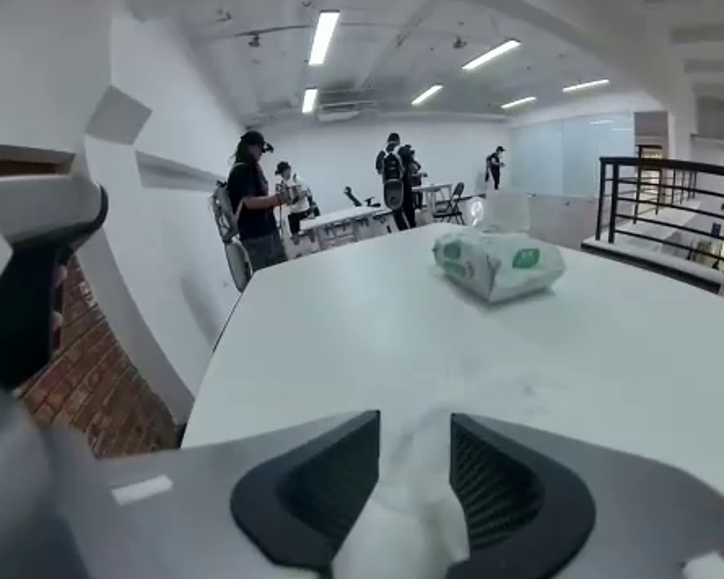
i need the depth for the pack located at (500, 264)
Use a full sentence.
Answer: In camera coordinates, the pack located at (500, 264) has a depth of 0.22 m.
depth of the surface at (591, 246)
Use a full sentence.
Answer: The depth of the surface at (591, 246) is 1.68 m.
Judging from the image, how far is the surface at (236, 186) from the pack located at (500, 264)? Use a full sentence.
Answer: The estimated distance from the pack located at (500, 264) to the surface at (236, 186) is 1.75 m.
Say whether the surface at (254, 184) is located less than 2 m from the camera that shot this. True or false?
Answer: True.
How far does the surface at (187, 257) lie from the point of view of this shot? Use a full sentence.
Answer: The surface at (187, 257) lies at roughly 1.76 m from the camera.
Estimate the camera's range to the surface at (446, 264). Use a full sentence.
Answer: Looking through the camera, the surface at (446, 264) is about 0.31 m away.
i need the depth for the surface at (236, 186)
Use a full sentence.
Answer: The depth of the surface at (236, 186) is 1.52 m.
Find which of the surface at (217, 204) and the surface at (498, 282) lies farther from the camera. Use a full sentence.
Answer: Of the surface at (217, 204) and the surface at (498, 282), the one sitting further away is the surface at (217, 204).
